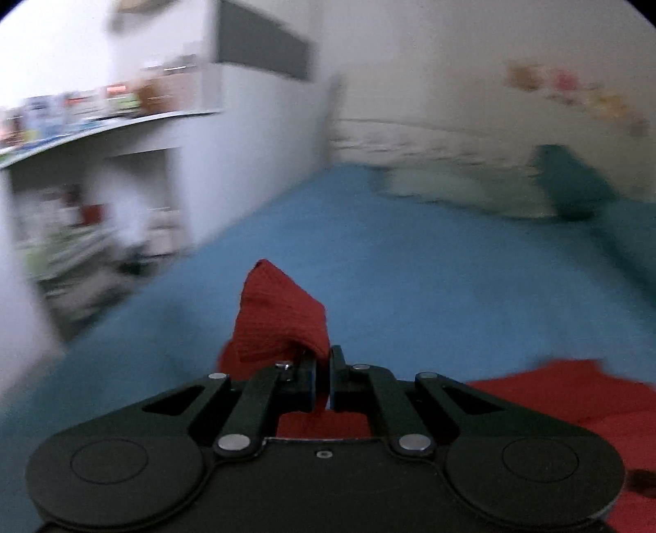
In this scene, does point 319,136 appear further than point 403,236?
Yes

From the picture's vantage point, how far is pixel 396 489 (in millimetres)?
45

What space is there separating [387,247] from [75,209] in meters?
1.01

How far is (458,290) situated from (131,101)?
993 millimetres

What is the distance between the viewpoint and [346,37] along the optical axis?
134.0 centimetres

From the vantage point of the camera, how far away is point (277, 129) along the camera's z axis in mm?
1170

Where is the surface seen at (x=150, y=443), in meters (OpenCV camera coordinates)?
(-0.040, 0.039, 0.051)

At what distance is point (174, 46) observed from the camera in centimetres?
63.7

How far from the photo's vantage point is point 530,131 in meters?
1.12

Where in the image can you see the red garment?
(279, 316)

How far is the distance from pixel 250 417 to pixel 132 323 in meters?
0.41

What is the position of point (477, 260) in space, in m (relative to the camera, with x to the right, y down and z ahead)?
(0.347, -0.017, 0.652)

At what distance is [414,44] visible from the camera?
4.054ft

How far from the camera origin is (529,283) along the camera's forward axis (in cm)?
56.8

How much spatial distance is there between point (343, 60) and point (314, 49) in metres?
0.19

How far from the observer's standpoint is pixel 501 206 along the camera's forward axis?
3.203 feet

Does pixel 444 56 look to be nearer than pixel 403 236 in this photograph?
No

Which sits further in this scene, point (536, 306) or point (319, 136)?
point (319, 136)
